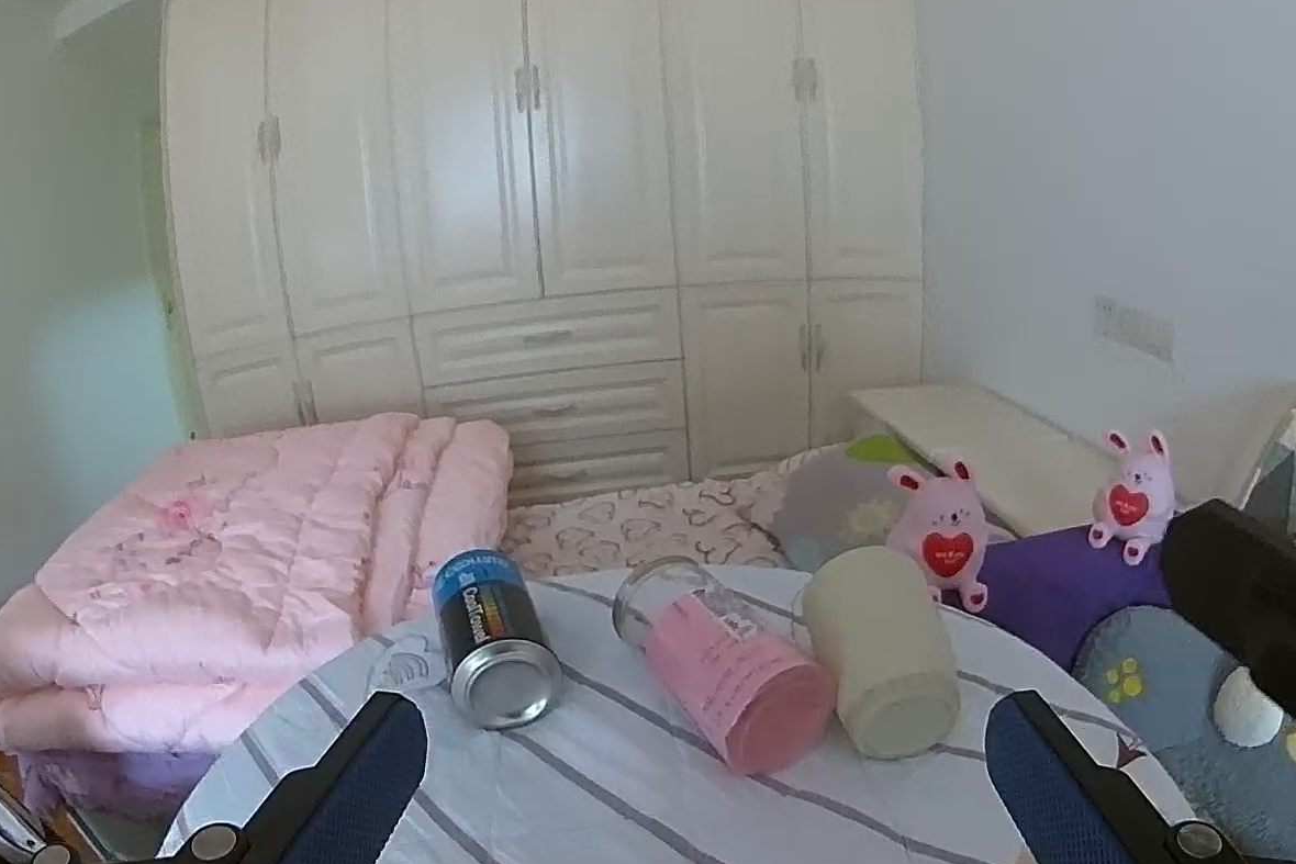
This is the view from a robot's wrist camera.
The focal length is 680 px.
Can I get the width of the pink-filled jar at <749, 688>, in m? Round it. Around 0.06 m across.
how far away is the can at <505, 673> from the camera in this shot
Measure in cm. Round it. Estimated at 34 cm.
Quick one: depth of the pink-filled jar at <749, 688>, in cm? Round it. Looks like 30 cm.
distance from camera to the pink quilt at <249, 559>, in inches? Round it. It's 34 in away.
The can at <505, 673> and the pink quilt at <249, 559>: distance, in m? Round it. Looks like 0.78 m.
